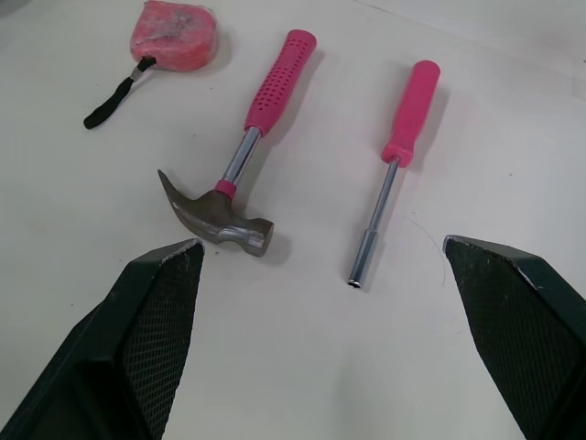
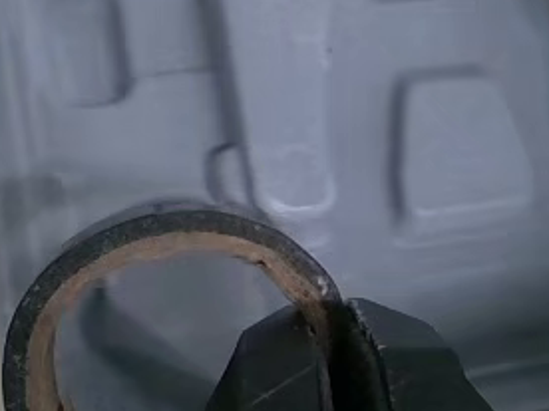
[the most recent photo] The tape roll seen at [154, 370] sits 124 millimetres from the camera.
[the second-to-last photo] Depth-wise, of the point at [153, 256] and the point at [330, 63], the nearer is the point at [153, 256].
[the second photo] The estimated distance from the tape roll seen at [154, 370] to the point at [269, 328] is 44 millimetres.
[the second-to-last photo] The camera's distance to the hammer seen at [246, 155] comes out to 217 millimetres.
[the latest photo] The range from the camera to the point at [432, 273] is 142 millimetres.
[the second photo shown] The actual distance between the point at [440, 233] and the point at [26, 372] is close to 80 millimetres.
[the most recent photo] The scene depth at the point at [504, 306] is 143 millimetres.
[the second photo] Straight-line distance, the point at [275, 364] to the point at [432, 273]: 69 millimetres.
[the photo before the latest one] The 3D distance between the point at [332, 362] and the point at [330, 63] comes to 213 millimetres.
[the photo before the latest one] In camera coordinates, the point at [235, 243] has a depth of 197 millimetres.
